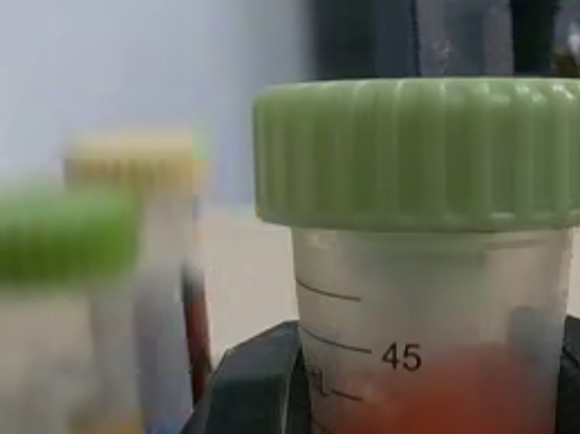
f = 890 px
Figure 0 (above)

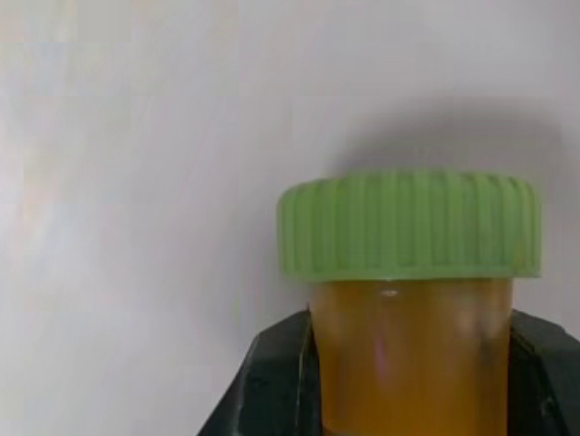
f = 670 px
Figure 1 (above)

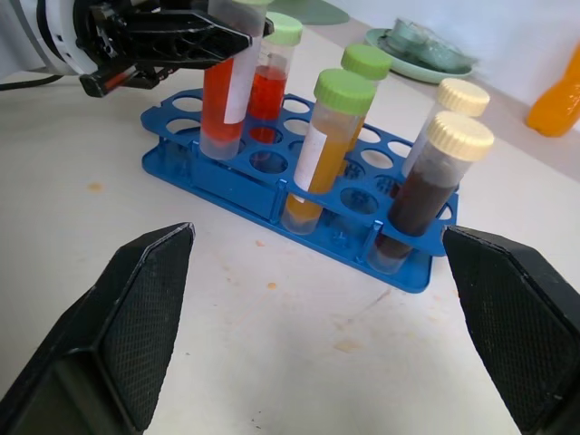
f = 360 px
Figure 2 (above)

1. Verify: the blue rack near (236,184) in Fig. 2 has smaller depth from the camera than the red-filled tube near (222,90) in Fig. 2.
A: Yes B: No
B
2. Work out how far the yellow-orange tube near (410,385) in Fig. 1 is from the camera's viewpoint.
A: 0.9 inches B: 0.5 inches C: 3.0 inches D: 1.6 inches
C
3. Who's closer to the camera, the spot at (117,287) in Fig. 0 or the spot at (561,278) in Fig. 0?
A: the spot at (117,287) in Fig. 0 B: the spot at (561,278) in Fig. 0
B
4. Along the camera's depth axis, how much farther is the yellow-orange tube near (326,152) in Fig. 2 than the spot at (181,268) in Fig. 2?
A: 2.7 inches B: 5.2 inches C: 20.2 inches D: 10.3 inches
B
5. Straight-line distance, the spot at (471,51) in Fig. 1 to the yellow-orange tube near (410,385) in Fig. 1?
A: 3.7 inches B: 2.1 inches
B
